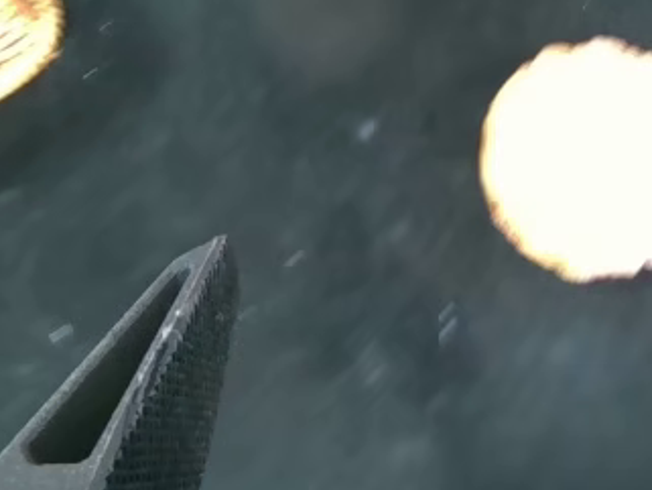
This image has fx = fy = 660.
<question>Which is closer: the point at (x=122, y=354), the point at (x=202, y=13)?
1: the point at (x=122, y=354)
2: the point at (x=202, y=13)</question>
<answer>1</answer>
<question>Report the depth value at the point at (x=409, y=391).
1: 47.1 cm
2: 21.8 cm</question>
<answer>2</answer>
<question>Quick sanity check: the point at (x=68, y=267) more than 40 cm out from the camera?
1: No
2: Yes</question>
<answer>1</answer>
<question>Please verify whether the lens is less than 14 cm from the point at (x=275, y=151).
1: Yes
2: No</question>
<answer>2</answer>
